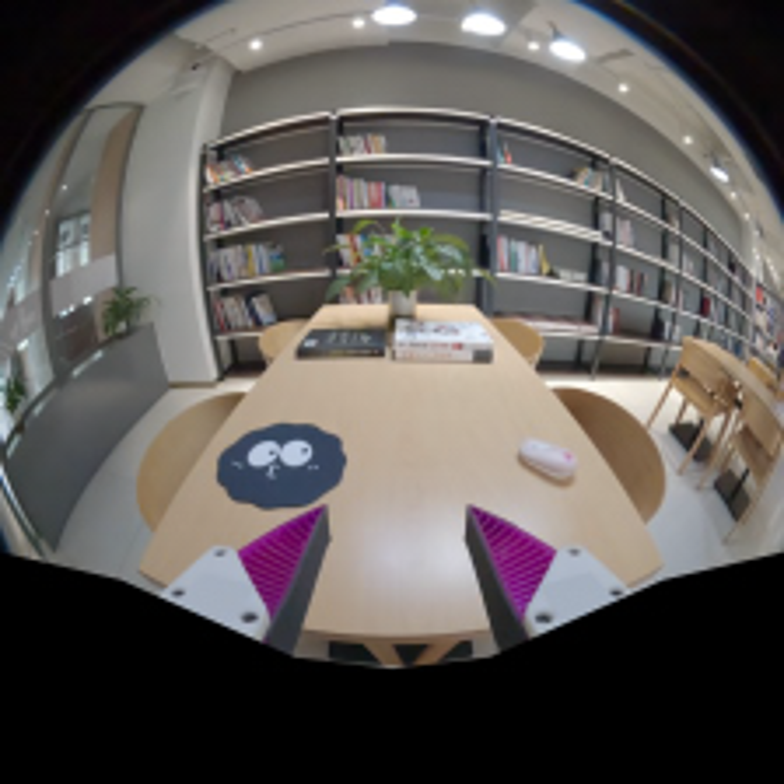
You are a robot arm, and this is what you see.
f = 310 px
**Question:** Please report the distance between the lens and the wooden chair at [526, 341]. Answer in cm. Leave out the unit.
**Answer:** 113.9

